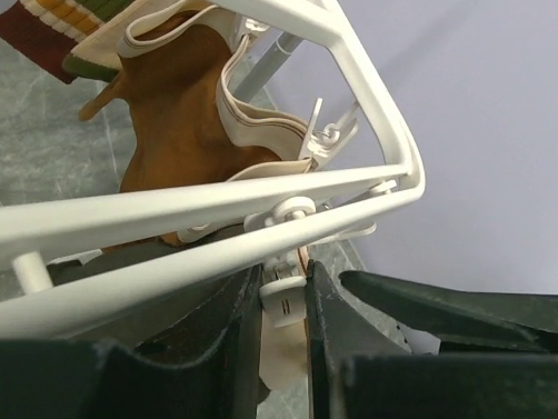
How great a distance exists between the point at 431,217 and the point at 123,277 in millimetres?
754

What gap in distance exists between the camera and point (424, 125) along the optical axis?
744 millimetres

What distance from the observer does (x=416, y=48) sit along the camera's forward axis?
72.3 centimetres

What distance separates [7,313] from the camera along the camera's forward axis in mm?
71

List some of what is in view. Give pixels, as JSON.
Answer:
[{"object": "orange-brown garment", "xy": [175, 113]}]

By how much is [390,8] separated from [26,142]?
0.594 metres

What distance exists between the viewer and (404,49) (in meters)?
0.737

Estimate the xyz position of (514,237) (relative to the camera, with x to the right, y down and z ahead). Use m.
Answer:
(0.387, 0.046, 0.689)

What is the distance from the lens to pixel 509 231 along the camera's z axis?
0.692m

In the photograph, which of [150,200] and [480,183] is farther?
[480,183]

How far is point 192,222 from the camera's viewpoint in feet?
0.358

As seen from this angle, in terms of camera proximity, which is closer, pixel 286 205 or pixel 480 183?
pixel 286 205

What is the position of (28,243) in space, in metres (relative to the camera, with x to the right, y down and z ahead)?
(-0.045, 0.006, 0.081)

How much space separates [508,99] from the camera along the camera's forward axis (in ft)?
2.130

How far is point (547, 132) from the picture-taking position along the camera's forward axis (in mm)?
625

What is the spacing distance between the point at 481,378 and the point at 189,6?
27.4 centimetres

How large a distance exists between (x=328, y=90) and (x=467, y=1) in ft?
0.949

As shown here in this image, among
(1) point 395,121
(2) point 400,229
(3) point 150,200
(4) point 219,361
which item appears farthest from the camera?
(2) point 400,229
